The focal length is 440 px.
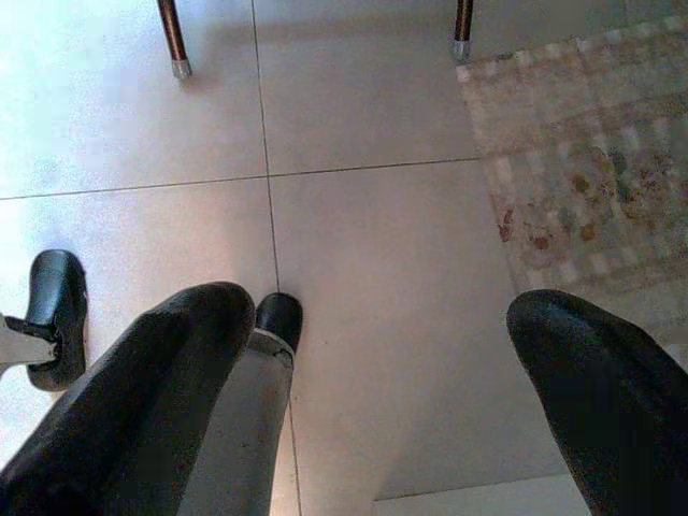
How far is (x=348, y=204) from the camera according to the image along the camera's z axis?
25.93 inches

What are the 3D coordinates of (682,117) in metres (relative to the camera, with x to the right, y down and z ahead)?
(0.551, -0.230, 0.703)

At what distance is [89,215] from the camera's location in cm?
63.4

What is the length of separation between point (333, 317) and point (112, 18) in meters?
0.558

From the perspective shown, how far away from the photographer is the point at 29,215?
0.629 metres

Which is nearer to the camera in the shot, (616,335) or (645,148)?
(616,335)

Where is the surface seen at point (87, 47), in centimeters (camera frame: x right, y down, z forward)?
(-38.2, -31.4, 64.3)

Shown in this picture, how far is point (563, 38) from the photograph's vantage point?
69.1cm

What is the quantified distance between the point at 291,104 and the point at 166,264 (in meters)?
0.304

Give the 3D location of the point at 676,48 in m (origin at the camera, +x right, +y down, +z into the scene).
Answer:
(0.542, -0.342, 0.704)

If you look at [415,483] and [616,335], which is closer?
[616,335]

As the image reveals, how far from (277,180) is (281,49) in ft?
0.652

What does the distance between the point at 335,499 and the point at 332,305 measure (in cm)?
29.5

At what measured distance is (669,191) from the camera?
0.701m

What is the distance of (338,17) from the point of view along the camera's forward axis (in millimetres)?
660

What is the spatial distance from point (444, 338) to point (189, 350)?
63.4 centimetres

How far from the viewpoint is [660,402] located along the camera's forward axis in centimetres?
6.2

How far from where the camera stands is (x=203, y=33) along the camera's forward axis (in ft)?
2.128

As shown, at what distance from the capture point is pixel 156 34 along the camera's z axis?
0.646m

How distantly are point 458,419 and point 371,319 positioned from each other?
20.8 centimetres
